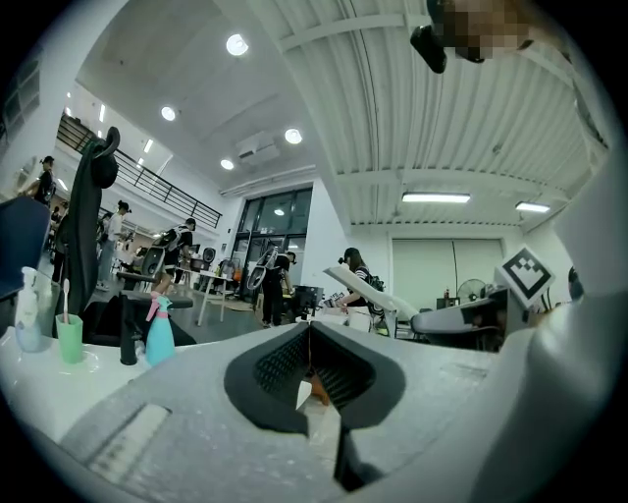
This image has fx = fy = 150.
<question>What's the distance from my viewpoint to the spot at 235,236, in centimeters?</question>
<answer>roughly 562.1 cm</answer>
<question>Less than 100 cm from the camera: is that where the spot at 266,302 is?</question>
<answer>no</answer>
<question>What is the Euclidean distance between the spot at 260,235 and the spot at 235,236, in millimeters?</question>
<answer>roughly 1231 mm</answer>
